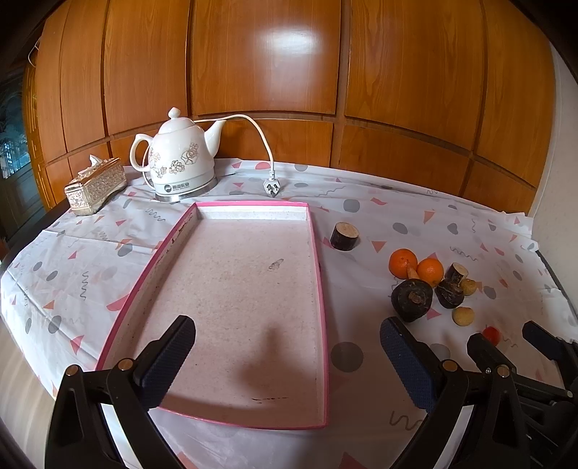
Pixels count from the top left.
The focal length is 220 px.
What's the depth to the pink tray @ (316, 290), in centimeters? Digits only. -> 21.5
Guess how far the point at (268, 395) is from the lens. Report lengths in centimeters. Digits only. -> 14.8
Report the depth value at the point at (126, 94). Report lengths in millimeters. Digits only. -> 421
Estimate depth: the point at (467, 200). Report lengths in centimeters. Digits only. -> 46.4
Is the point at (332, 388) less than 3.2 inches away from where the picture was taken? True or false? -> false
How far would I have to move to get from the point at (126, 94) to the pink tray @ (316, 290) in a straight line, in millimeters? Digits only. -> 774
